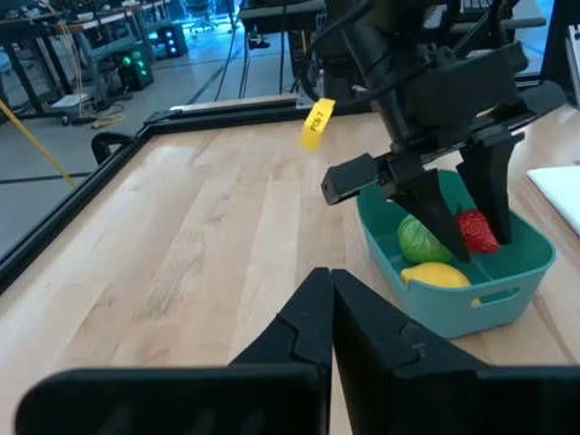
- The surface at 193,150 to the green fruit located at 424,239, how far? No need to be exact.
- Looks like 46 cm.
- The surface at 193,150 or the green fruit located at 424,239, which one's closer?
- That's the green fruit located at 424,239.
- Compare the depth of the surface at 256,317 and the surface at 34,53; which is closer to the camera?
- Going with the surface at 256,317.
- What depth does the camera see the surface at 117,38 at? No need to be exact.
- Its depth is about 444 cm.
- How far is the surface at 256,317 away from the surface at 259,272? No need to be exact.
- 6 cm
